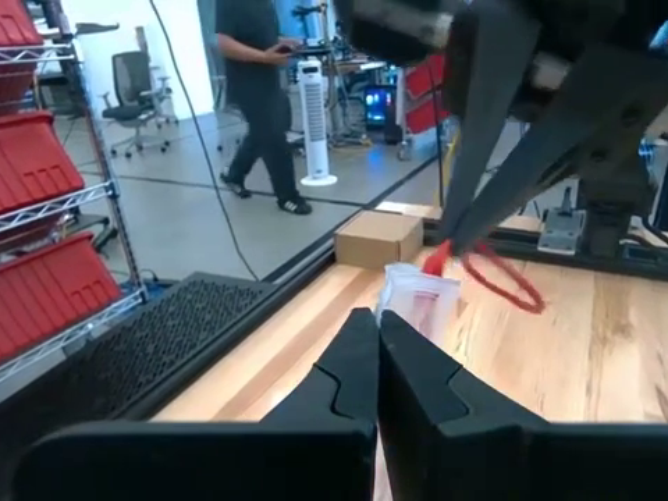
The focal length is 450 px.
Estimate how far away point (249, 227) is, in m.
2.925
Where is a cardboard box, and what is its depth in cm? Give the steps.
Location: (380, 237)
Edges: (336, 240), (422, 240)
Size in pixels = 422 - 336 = 86 px
Physical size ≈ 13.7 cm
Distance = focal length × physical size / size in pixels = 450 × 13.7 / 86 = 71.7 cm
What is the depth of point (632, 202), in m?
0.575
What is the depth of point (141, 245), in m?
2.780
